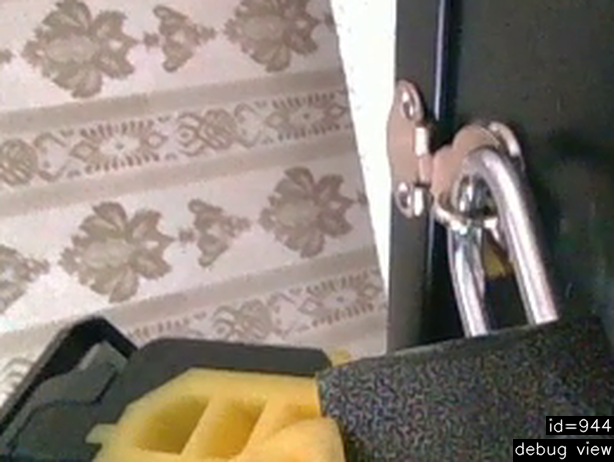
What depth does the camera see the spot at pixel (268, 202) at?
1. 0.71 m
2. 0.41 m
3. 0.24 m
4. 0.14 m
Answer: 1.
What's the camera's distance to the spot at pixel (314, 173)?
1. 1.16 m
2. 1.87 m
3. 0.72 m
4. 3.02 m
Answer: 3.
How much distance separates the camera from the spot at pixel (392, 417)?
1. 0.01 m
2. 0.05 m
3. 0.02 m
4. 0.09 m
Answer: 4.
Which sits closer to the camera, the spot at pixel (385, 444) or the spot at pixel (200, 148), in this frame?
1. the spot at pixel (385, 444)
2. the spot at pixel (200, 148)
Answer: 1.
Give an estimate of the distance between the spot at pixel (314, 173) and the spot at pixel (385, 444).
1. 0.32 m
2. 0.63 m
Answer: 2.
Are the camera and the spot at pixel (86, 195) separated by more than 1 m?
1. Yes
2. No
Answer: 2.
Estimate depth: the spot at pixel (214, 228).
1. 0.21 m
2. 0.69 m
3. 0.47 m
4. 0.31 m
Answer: 2.
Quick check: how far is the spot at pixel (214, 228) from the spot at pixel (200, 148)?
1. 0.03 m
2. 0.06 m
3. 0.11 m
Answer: 2.
